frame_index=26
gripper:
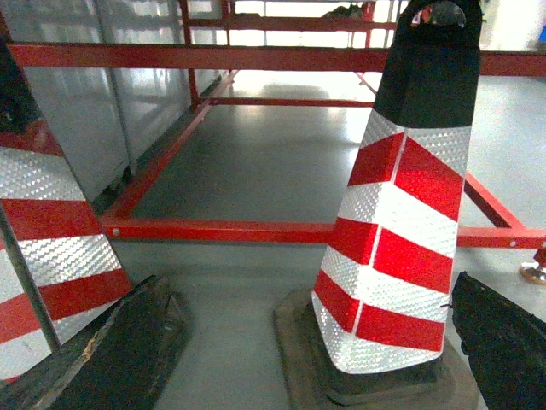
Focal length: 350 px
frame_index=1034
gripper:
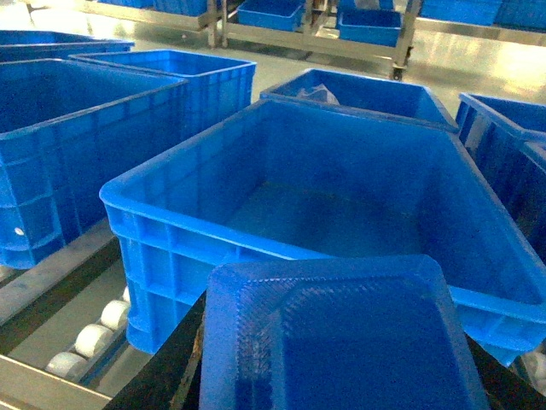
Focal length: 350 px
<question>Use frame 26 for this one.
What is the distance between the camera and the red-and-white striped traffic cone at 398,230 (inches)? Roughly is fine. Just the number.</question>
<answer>19</answer>
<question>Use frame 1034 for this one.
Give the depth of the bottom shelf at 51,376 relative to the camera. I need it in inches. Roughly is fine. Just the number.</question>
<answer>11</answer>
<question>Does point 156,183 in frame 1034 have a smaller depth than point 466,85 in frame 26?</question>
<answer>Yes</answer>
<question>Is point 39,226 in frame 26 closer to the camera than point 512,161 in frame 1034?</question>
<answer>Yes</answer>
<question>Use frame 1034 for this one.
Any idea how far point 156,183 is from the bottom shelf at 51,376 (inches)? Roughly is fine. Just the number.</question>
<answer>7</answer>
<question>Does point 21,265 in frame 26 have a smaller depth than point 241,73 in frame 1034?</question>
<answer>Yes</answer>
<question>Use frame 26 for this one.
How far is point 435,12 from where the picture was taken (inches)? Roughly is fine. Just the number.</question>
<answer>16</answer>
